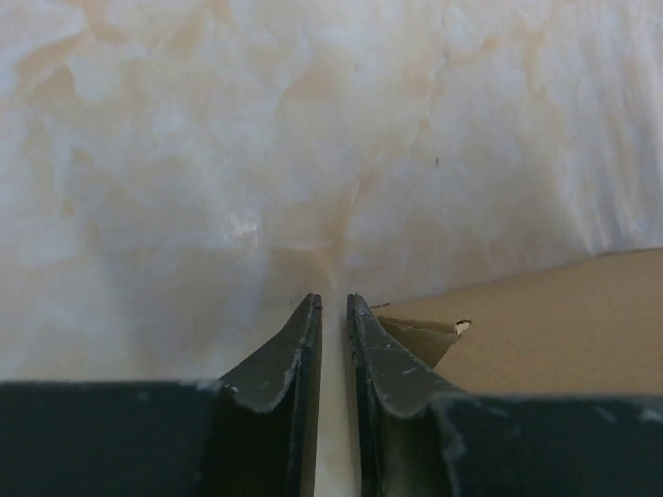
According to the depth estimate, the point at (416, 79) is 0.182 meters from the camera.
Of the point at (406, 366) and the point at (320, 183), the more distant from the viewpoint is the point at (320, 183).
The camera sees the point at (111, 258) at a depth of 0.122 meters.
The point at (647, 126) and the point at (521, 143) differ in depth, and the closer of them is the point at (521, 143).
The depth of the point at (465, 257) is 0.198 meters.
